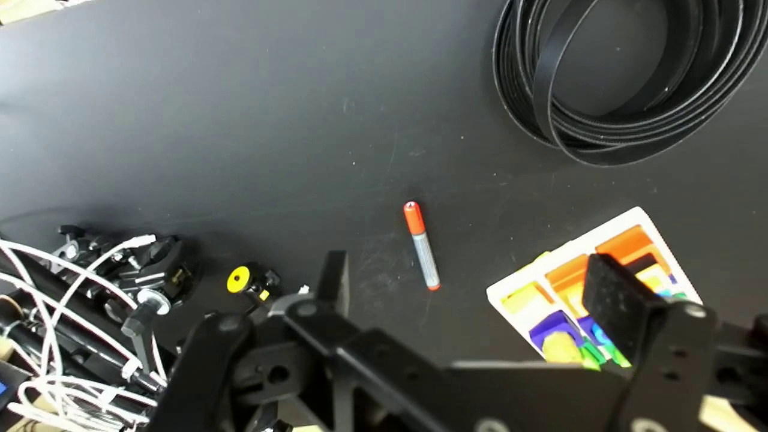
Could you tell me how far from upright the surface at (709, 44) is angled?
Roughly 4°.
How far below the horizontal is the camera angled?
Roughly 57°.
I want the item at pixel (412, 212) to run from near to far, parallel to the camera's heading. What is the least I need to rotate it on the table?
Roughly 18°.
